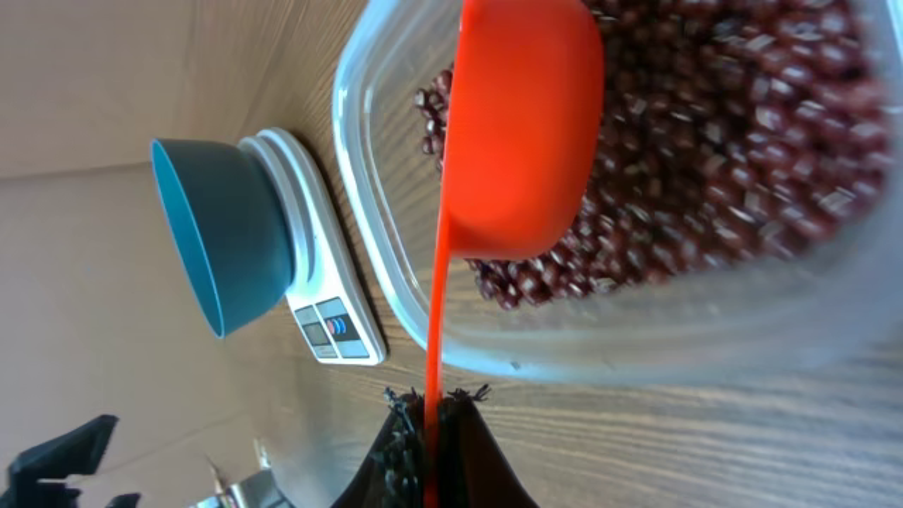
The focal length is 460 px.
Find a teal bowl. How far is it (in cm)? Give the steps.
Pixel: (215, 185)
Edges: (199, 141), (259, 316)
Span in pixels = sqrt((259 - 199)^2 + (316 - 141)^2) = 185 px
Actual span: about 13.9 cm
Depth = focal length * actual span / span in pixels = 460 * 13.9 / 185 = 34.6 cm
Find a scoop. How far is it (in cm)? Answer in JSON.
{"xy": [525, 106], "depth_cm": 9.4}
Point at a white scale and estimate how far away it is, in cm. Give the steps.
Pixel: (325, 295)
Edges: (263, 130), (351, 363)
Span in pixels = sqrt((351 - 263)^2 + (363 - 130)^2) = 249 px
Actual span: about 21.1 cm
Depth = focal length * actual span / span in pixels = 460 * 21.1 / 249 = 39.0 cm
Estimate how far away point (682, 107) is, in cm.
12.2
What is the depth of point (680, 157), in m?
0.123
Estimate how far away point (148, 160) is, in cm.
99.2
